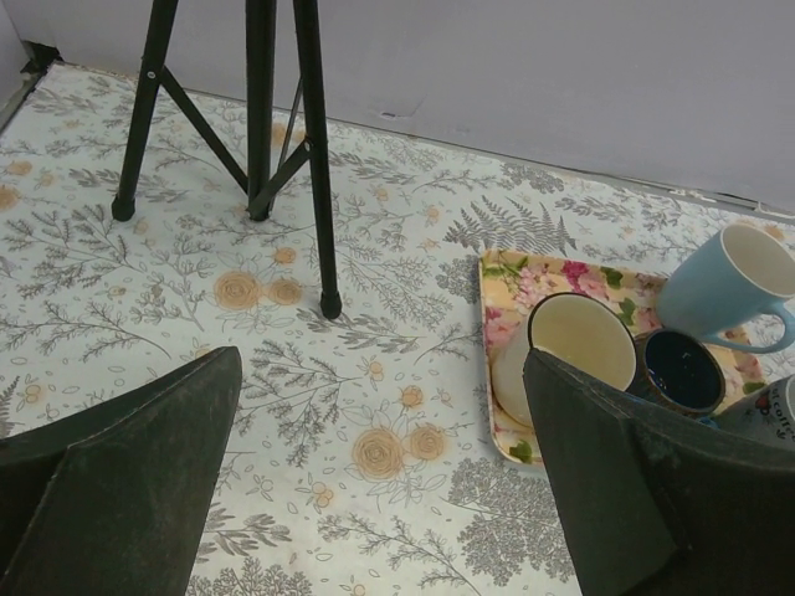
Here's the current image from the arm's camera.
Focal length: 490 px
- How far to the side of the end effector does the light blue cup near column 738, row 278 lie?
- right 30.1 cm
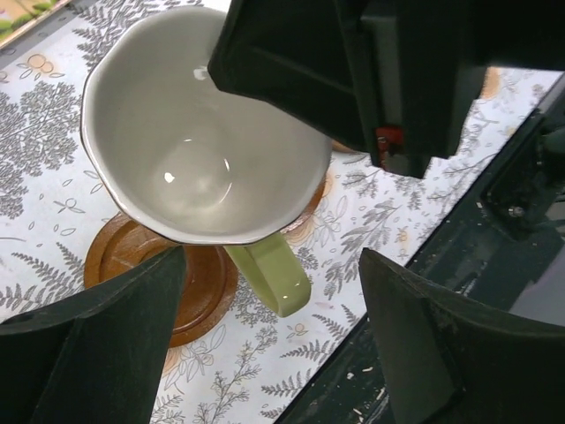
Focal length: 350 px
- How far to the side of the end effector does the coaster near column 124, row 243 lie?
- left 10.8 cm
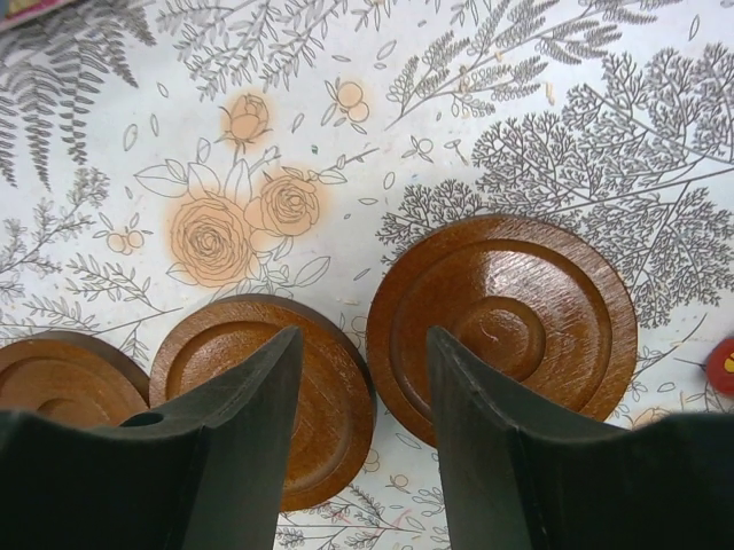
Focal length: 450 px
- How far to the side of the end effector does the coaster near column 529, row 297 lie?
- right 6.6 cm
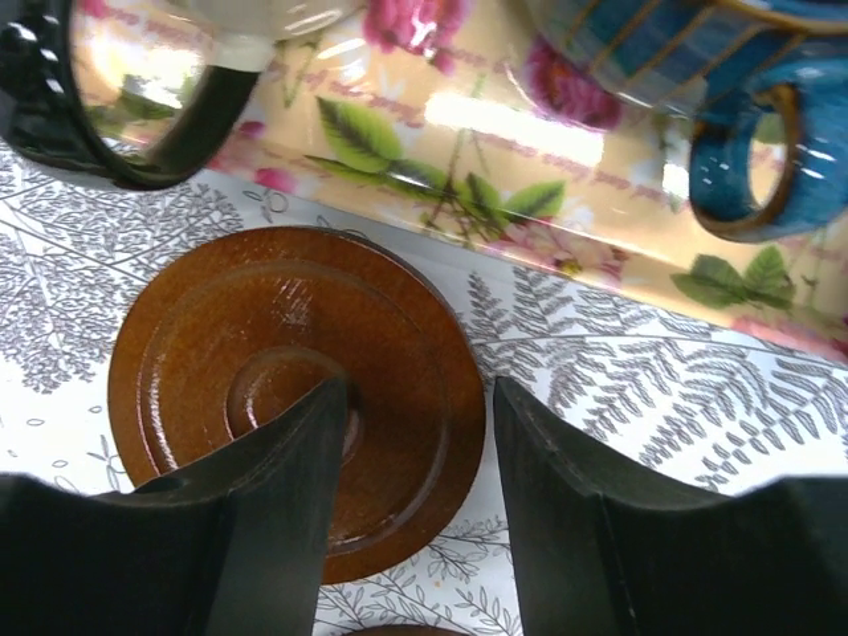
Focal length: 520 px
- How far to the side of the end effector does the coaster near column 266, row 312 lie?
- left 4.2 cm
